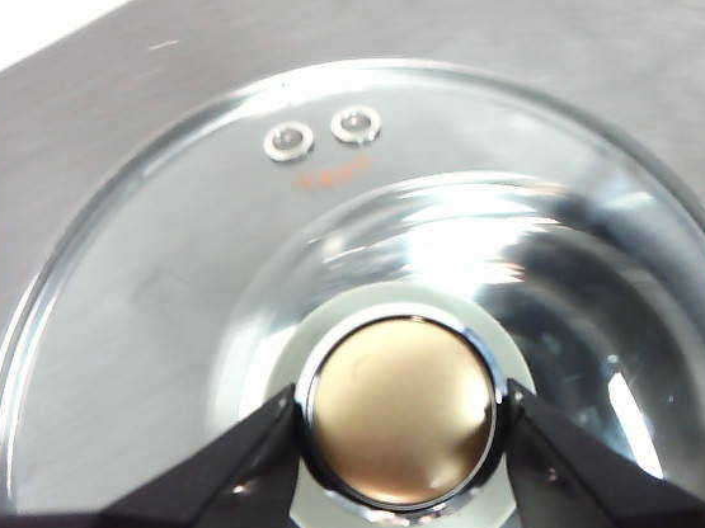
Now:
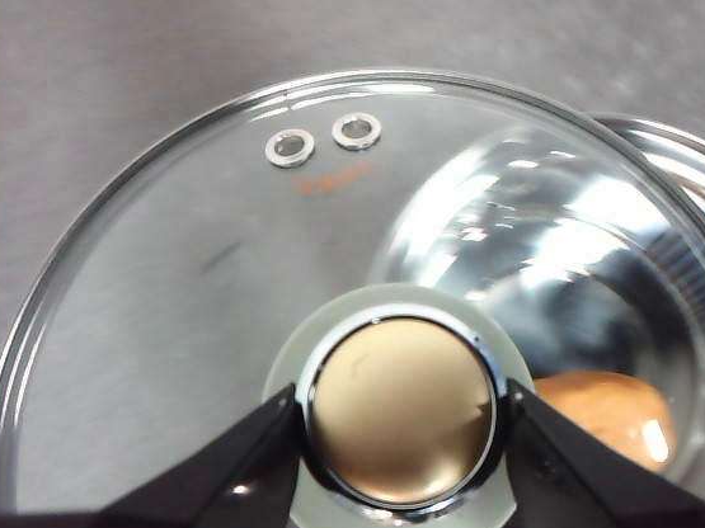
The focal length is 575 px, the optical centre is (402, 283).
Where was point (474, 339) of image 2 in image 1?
moved
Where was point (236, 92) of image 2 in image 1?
hidden
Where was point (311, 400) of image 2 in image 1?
moved
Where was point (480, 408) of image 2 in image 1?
moved
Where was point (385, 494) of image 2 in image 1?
moved
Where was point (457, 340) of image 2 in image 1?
moved
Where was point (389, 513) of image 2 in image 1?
moved
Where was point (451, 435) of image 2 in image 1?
moved
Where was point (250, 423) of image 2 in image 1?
on the gripper
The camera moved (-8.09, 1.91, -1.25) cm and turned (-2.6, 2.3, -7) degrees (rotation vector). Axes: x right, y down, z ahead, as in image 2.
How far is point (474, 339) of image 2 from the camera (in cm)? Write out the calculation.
Same point in image 1: it moved, so can't triangulate
Depth ≈ 11.7 cm
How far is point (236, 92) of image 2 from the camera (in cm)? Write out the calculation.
Same point in image 1: hidden, so can't triangulate
Depth ≈ 44.3 cm
